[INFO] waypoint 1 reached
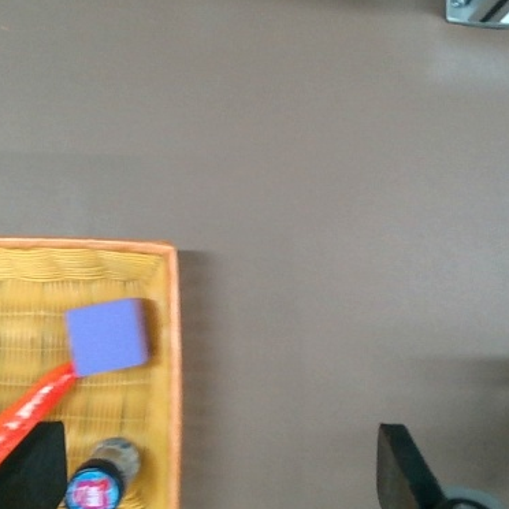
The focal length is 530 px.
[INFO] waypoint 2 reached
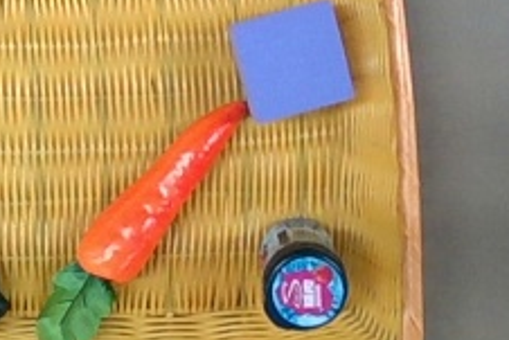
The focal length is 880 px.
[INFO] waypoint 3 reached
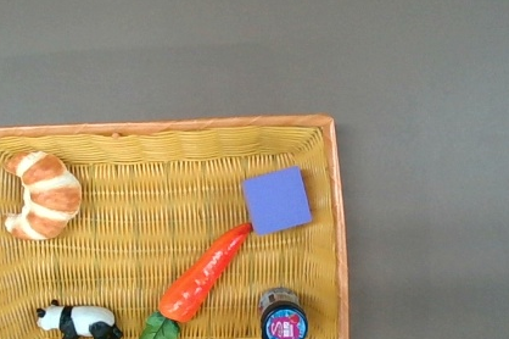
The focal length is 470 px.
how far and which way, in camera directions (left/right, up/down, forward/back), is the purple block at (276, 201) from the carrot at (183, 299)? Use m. Right 0.102 m; up 0.107 m; back 0.034 m.
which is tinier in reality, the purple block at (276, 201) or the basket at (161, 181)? The purple block.
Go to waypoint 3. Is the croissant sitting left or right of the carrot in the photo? Left.
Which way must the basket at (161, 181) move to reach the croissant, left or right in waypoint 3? Left.
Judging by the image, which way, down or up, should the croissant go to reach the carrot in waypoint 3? Down.
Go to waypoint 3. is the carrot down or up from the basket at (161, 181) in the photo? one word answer Down.
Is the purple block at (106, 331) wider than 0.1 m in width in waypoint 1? No.
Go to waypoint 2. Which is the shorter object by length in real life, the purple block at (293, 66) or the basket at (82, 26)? The purple block.
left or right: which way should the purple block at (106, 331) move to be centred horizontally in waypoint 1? Right.
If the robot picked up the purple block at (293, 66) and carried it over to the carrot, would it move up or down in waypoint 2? Down.
